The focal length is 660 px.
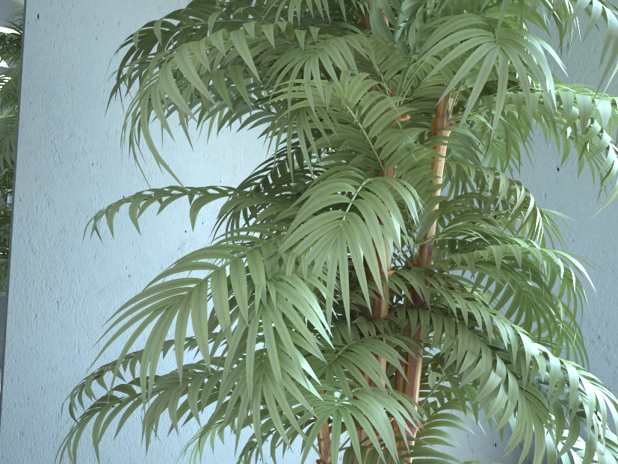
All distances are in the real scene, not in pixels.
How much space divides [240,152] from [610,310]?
1287 mm

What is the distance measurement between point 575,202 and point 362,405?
4.57 feet

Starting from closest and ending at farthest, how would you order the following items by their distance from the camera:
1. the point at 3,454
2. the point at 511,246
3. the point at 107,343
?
the point at 107,343 < the point at 511,246 < the point at 3,454

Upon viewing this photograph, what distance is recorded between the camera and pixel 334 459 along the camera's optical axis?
0.76 metres

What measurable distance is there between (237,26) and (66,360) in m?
1.17

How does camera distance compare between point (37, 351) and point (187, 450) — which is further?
point (187, 450)

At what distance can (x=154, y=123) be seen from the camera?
197 cm

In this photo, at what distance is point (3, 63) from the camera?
1.76 m

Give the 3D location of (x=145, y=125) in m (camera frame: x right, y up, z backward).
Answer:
(-0.17, 0.11, -0.69)

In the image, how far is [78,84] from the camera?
1847mm

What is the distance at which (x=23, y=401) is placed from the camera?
1778mm

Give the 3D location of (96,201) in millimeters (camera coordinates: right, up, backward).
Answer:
(-598, 86, -1879)

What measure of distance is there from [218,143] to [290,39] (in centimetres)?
122

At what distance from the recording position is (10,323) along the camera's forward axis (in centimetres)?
176

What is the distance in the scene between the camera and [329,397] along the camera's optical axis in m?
0.82

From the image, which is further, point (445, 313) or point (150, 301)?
point (445, 313)

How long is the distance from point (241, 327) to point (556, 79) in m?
0.89

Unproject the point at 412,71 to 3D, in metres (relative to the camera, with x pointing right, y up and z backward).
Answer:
(0.16, 0.25, -1.03)

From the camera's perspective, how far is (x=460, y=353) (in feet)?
3.00

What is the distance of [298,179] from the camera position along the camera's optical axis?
1.16 m

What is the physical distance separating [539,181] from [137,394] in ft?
4.70

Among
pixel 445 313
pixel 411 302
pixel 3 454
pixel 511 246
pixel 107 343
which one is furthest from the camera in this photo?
pixel 3 454

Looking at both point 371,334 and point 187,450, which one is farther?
point 187,450
